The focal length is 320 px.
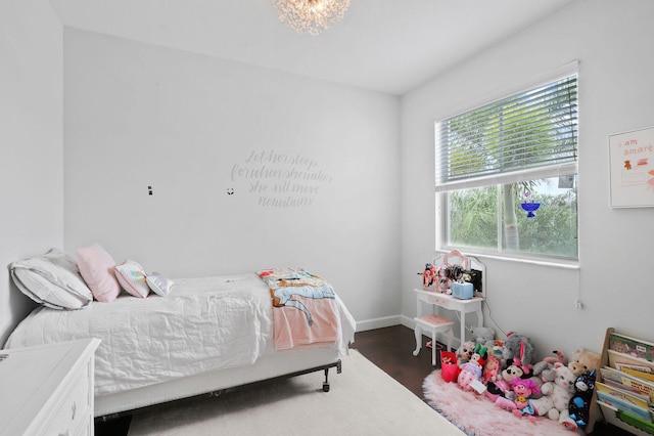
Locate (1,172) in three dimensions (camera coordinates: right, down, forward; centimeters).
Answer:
(-160, -22, 158)

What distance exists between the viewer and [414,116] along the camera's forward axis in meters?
3.67

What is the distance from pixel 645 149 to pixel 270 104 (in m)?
2.85

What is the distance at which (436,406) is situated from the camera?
2.16 m

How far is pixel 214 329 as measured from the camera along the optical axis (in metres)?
1.99

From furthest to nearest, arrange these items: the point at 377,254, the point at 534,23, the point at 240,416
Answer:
the point at 377,254, the point at 534,23, the point at 240,416

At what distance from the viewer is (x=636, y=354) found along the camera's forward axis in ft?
6.01

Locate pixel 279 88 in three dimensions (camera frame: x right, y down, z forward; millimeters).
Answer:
(-478, -1299, 3232)

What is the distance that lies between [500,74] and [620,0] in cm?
82

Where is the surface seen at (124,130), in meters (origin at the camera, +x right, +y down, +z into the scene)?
(-1.68, -0.72, 2.66)

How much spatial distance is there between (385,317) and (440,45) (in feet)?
9.31

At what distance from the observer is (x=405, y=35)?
260 centimetres

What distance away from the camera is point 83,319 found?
1.73 metres

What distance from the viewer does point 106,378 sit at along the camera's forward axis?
1.73m

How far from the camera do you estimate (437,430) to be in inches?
75.6

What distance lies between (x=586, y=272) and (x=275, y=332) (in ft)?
6.91

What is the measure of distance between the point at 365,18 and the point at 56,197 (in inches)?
103

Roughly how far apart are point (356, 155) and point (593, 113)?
2083 mm

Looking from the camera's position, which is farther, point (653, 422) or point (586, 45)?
point (586, 45)

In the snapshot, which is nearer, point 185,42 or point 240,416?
point 240,416

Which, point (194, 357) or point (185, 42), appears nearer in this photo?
point (194, 357)

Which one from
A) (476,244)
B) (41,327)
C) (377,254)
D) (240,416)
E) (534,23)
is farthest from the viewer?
(377,254)

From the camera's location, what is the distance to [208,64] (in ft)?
9.65
